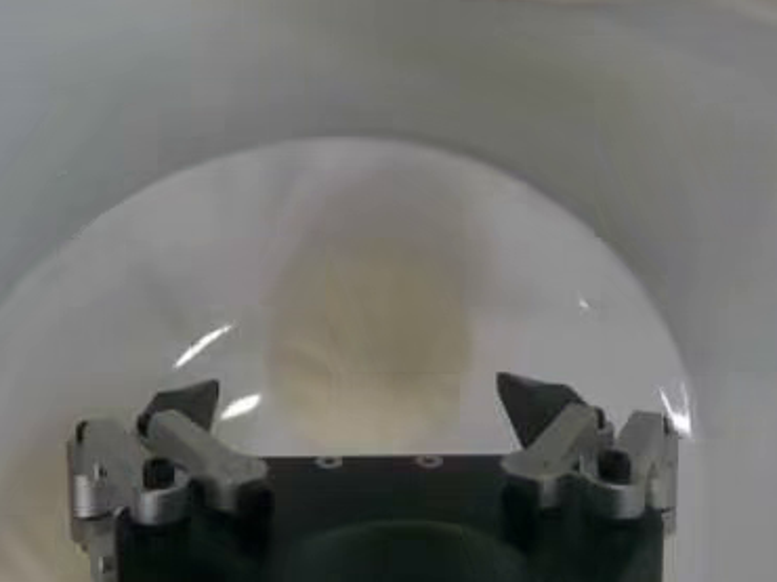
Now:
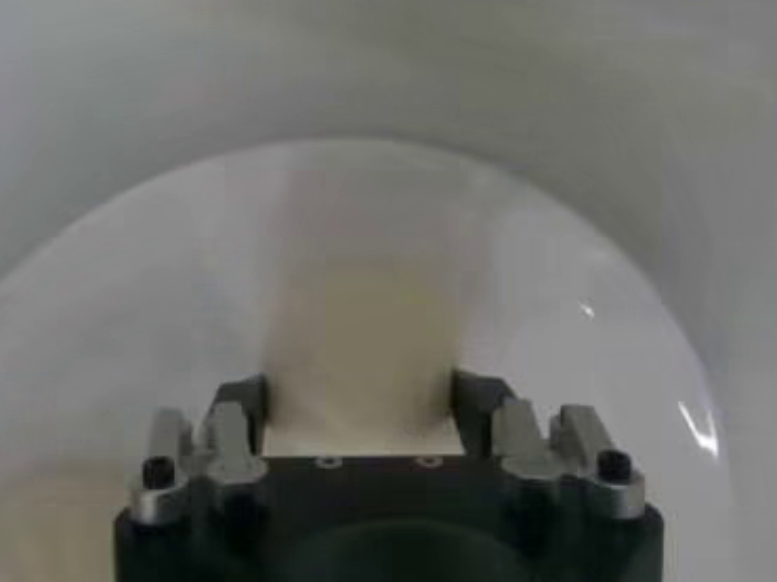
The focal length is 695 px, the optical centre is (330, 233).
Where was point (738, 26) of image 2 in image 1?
[731, 52]
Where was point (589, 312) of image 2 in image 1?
[585, 306]
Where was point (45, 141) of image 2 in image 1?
[98, 127]
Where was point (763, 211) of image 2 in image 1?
[747, 223]
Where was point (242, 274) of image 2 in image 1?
[271, 255]
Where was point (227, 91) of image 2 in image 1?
[264, 89]
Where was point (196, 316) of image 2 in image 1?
[227, 291]
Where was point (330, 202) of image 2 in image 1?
[354, 194]
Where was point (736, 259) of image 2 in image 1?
[719, 266]
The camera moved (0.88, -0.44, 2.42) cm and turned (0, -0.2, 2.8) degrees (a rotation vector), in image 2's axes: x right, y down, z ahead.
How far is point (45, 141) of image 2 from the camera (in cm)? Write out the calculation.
Match in image 1: (98, 127)
Lens distortion: small
Corrected for the turn = (98, 127) rotated by (0, 0.2, -2.8) degrees = (96, 139)
Disparity in x = 96 - 45 = 51 px
Pixels from centre = 96 - 330 = -234 px
Depth = (focal length * move right - pixels from centre * move ahead) / disparity = (695 * 0.88 - (-234) * 2.42) / 51 = (611.6 - (-566.28)) / 51 = 1177.88 / 51 = 23.1 cm
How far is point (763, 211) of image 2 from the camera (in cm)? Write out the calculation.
Match in image 1: (747, 223)
Lens distortion: small
Corrected for the turn = (747, 223) rotated by (0, 0.2, -2.8) degrees = (749, 203)
Disparity in x = 749 - 763 = -14 px
Pixels from centre = 749 - 330 = 419 px
Depth = (focal length * move right - pixels from centre * move ahead) / disparity = (695 * 0.88 - 419 * 2.42) / (-14) = (611.6 - 1013.98) / (-14) = -402.38 / (-14) = 28.7 cm
